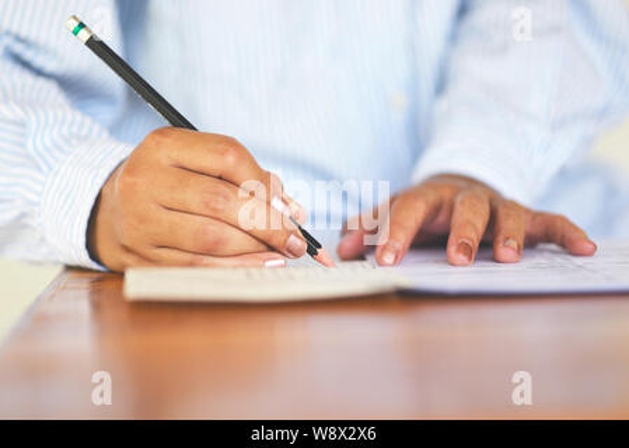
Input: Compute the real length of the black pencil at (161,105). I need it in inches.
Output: approx. 6.9 inches
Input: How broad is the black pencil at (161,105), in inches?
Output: approx. 0.2 inches
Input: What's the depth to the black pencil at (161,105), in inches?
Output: approx. 17.6 inches
